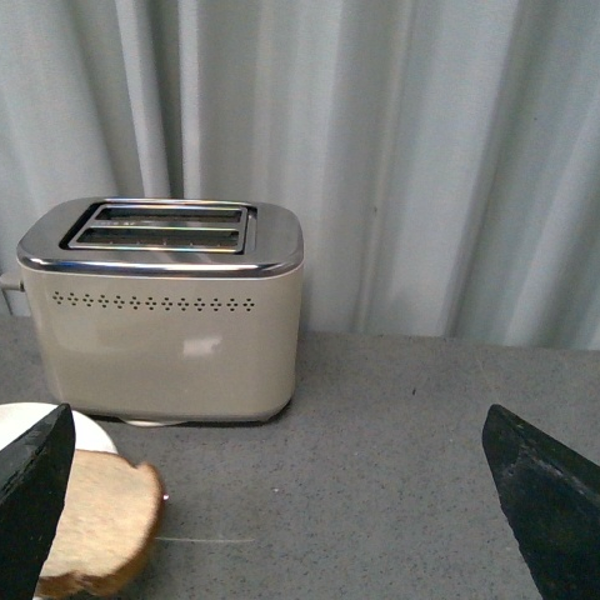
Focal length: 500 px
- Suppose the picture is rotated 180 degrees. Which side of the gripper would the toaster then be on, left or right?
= right
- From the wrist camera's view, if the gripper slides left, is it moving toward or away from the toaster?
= toward
